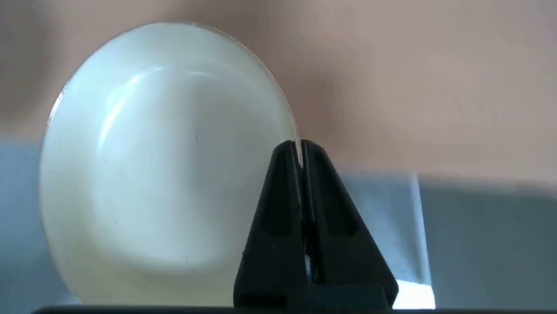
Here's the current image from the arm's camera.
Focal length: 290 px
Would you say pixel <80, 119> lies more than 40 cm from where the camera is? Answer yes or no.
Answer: no
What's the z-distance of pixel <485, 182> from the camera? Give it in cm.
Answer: 16.5
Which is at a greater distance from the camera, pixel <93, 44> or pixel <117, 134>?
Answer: pixel <93, 44>
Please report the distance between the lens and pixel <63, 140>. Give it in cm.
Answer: 16.4
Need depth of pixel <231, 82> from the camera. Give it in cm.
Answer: 15.8
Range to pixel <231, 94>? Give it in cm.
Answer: 16.0
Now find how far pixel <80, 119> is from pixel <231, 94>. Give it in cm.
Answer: 9.2
